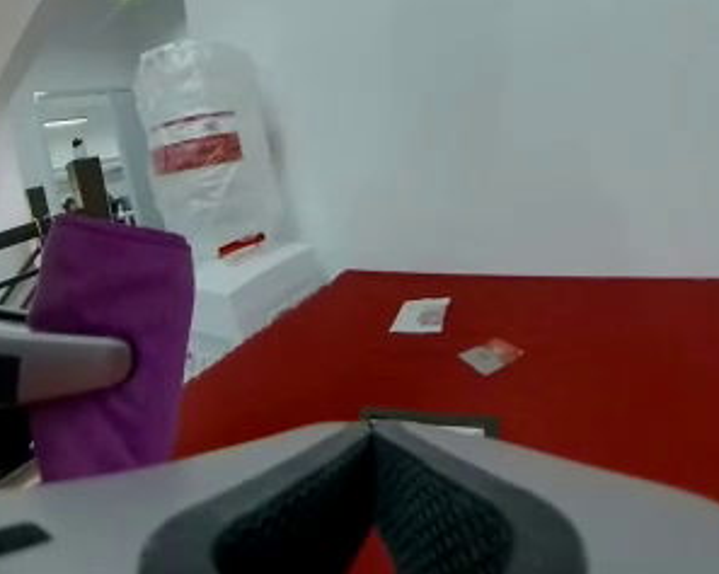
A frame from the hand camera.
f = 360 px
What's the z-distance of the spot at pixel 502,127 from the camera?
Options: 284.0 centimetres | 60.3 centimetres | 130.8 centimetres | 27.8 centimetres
60.3 centimetres
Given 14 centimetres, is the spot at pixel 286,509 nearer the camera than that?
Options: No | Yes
Yes
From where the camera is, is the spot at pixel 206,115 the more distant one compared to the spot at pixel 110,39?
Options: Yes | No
No
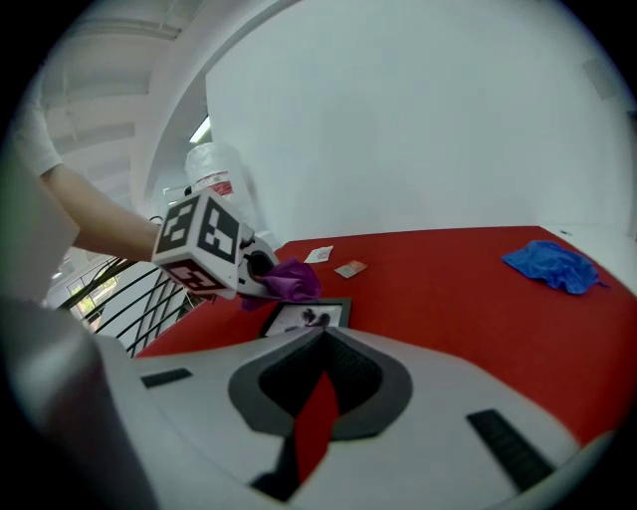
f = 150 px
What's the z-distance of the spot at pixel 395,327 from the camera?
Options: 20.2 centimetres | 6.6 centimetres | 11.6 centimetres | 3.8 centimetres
20.2 centimetres
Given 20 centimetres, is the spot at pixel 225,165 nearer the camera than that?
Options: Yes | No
No
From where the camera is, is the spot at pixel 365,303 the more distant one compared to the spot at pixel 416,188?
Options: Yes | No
No
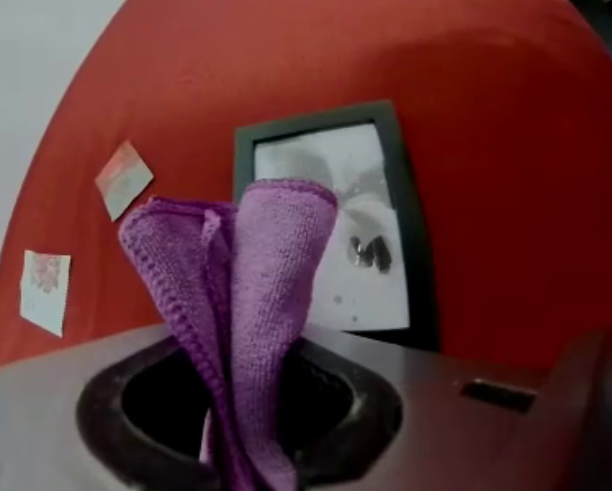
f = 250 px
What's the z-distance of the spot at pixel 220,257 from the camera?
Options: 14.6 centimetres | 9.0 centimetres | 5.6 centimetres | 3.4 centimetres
9.0 centimetres
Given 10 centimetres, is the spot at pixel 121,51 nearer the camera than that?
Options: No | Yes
No
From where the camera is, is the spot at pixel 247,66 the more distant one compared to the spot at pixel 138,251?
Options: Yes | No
Yes
